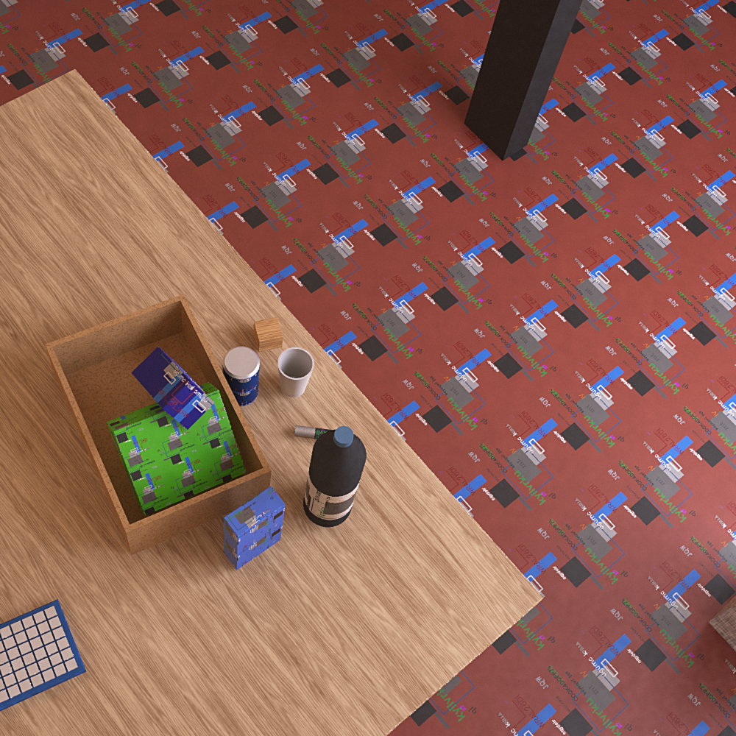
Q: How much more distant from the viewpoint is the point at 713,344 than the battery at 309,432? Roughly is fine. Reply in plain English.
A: Approximately 0.9m.
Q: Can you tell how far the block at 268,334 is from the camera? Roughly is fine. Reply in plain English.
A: 2.1m or so.
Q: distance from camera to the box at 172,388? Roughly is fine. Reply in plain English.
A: Its depth is about 1.8m.
